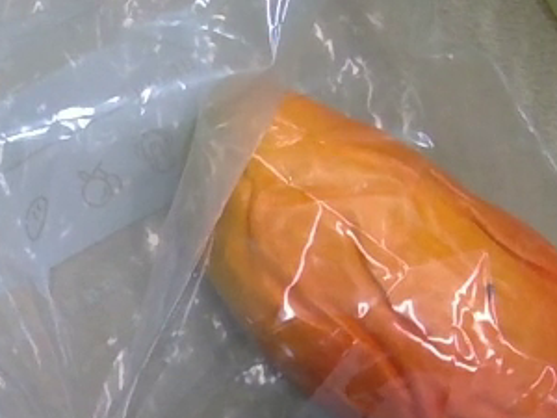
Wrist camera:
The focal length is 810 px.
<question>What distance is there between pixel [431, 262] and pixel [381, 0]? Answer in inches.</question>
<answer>3.0</answer>
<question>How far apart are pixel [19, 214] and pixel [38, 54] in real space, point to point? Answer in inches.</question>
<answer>1.4</answer>
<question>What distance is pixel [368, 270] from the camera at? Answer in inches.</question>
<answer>6.1</answer>
